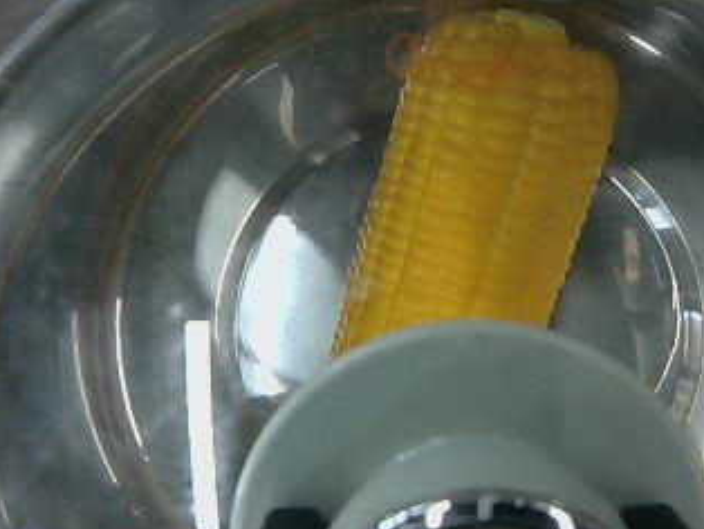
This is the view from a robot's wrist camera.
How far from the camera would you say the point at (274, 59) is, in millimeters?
235 mm

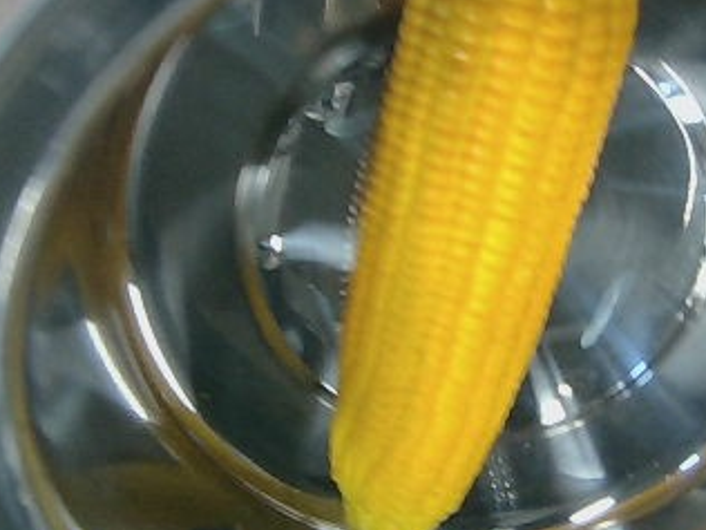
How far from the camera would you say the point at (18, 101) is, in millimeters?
169 mm

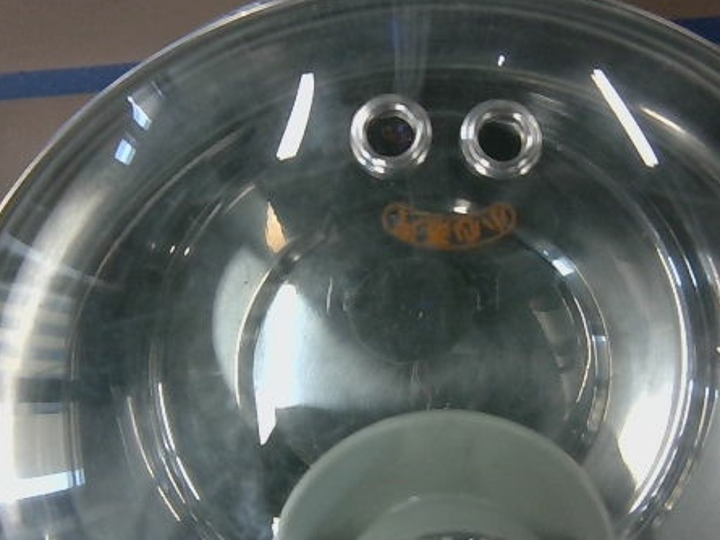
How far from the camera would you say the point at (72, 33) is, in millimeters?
293 mm

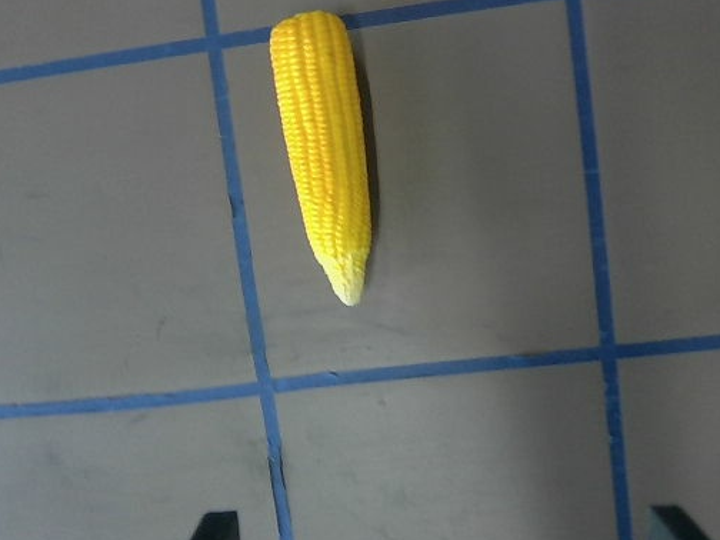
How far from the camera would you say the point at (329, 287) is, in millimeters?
462 mm

